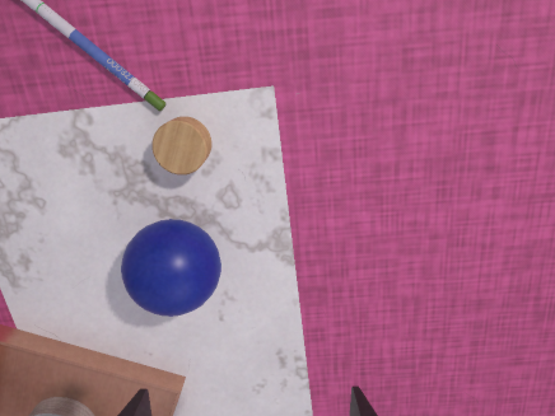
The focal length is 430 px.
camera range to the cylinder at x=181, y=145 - 0.282 m.
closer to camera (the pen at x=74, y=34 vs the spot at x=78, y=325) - The pen at x=74, y=34.
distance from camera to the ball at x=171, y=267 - 0.267 m.
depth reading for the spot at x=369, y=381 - 0.370 m.
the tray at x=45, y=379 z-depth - 0.371 m.
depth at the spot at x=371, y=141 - 0.302 m.
